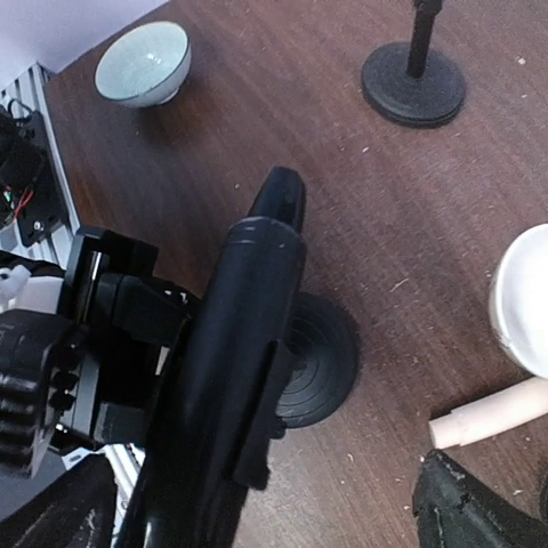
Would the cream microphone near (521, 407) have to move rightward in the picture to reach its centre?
No.
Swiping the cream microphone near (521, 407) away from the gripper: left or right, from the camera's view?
Right.
